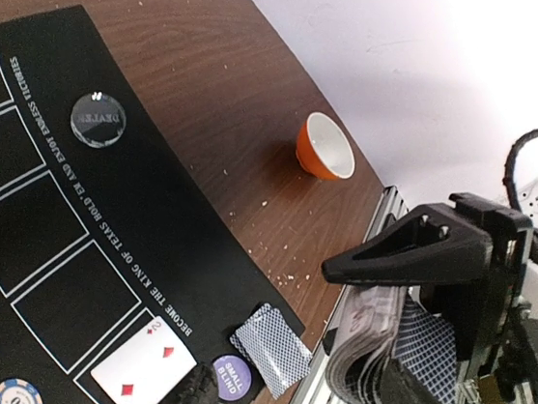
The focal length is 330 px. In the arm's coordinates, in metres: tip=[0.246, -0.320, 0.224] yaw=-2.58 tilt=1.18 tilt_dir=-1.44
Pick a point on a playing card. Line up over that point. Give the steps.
Playing card: pixel (143, 370)
Where the gripper would land: (120, 372)
Gap right in the image ≈ 0.020 m
Gap up in the image ≈ 0.005 m
Image right, in the arm's axes = (cos(yaw), sin(yaw)) = (cos(-2.58), sin(-2.58)) = (-0.846, -0.533)
Image up, in the arm's axes = (-sin(yaw), cos(yaw)) = (0.533, -0.846)
Move = gap right · image right + gap up · image up = 0.020 · (-0.846, -0.533) + 0.005 · (0.533, -0.846) = (-0.014, -0.015) m
Goal = tip + move = (0.246, -0.320) + (-0.014, -0.015) = (0.232, -0.335) m
Distance to move = √((-0.014)² + (-0.015)²) = 0.021 m
Lined up already (within 0.02 m)? 0.021 ≥ 0.02, so no
